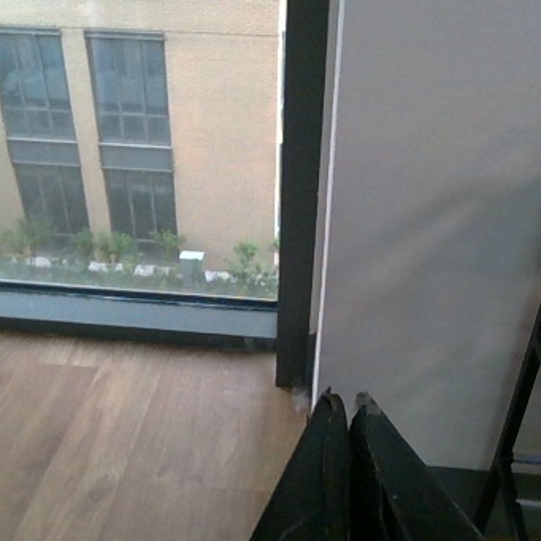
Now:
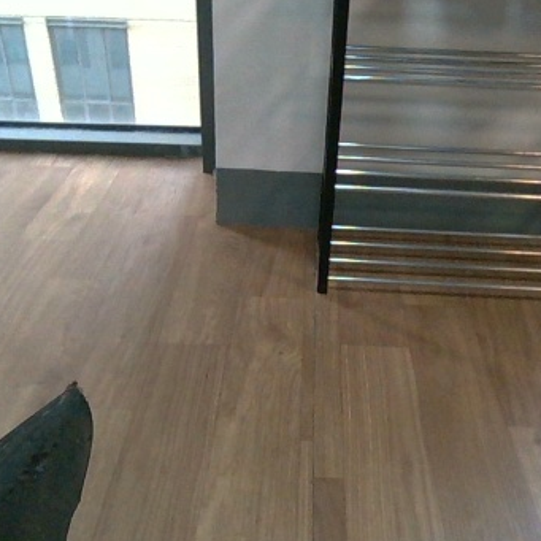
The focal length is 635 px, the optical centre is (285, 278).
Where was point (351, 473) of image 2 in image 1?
hidden
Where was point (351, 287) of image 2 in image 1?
hidden
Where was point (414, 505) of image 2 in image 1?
hidden
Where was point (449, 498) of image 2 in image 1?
hidden
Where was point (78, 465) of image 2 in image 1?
on the gripper
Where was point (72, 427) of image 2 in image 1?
on the gripper
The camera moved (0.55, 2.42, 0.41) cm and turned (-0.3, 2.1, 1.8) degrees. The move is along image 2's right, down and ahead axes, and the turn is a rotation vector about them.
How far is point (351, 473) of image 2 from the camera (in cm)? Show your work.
In image 1: hidden, so can't triangulate
Depth ~ 72.5 cm
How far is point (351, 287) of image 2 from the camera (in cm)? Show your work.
In image 1: hidden, so can't triangulate
Depth ~ 103.0 cm
